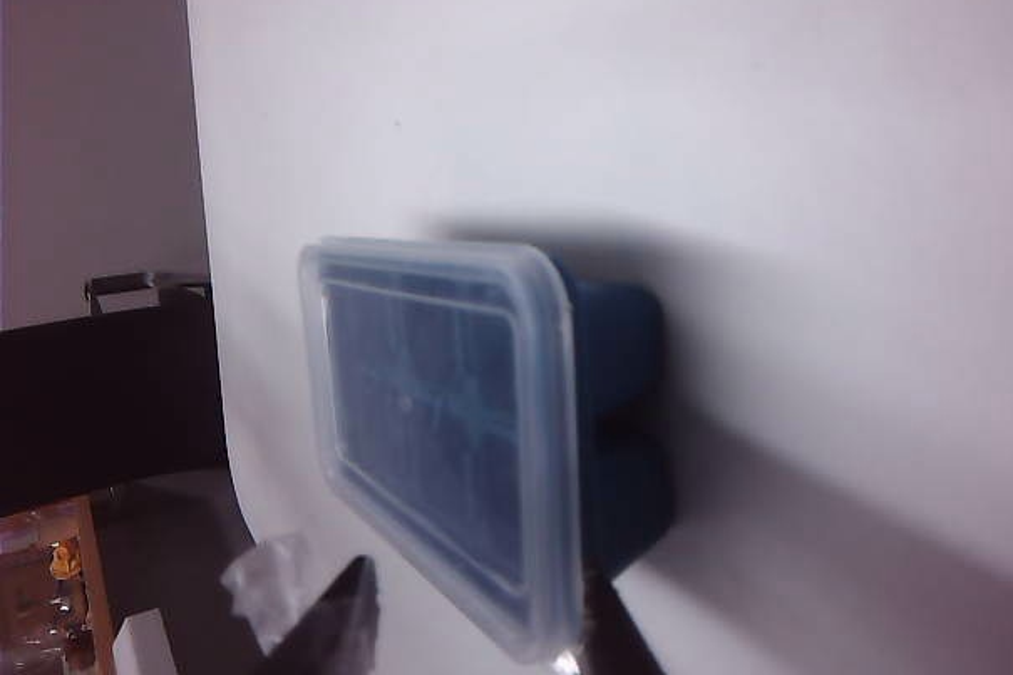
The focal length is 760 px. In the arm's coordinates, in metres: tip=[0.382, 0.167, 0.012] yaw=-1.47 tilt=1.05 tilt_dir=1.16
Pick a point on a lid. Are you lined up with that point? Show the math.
Lid: at (441, 340)
Spot straight below the gripper: (790, 476)
Offset right in the image ≈ -0.059 m
Offset up in the image ≈ 0.015 m
Image right, in the arm's axes = (cos(yaw), sin(yaw)) = (cos(-1.47), sin(-1.47)) = (0.101, -0.995)
Image up, in the arm's axes = (-sin(yaw), cos(yaw)) = (0.995, 0.101)
Move = offset right * image right + offset up * image up = -0.059 * (0.101, -0.995) + 0.015 * (0.995, 0.101) = (0.009, 0.060) m
Target = tip + move = (0.382, 0.167) + (0.009, 0.060) = (0.391, 0.227) m
Distance to move = sqrt(0.009^2 + 0.060^2) = 0.061 m
Lined up (within 0.02 m)? 0.061 >= 0.02, so no
